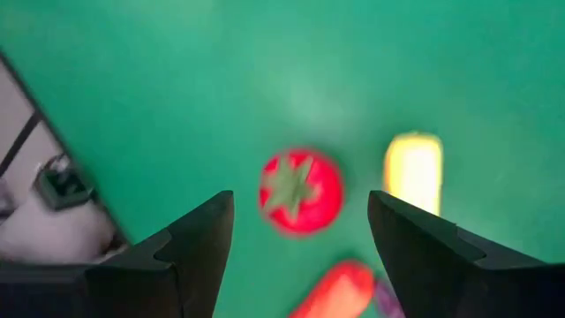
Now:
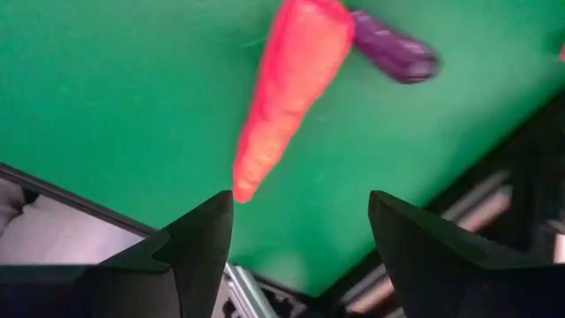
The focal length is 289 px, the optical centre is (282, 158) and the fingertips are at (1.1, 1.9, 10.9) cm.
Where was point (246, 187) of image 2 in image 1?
out of view
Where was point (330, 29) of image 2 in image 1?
[355, 299]
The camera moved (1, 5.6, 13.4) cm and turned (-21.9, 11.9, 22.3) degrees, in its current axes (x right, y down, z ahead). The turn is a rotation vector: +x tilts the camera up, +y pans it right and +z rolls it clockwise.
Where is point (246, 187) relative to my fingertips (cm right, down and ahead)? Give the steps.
In image 1: out of view, so can't triangulate
Estimated depth ≈ 21.6 cm
Right of the camera = (x - centre x) × depth / focal length = (246 - 282) × 21.6 / 289 = -2.7 cm
Down from the camera = (y - centre y) × depth / focal length = (187 - 158) × 21.6 / 289 = 2.2 cm
From the fingertips = (right, down, depth) - fingertips = (-2.7, 2.2, 21.6) - (1.1, 1.9, 10.9) = (-3.8, 0.3, 10.7) cm
Between the fingers? no
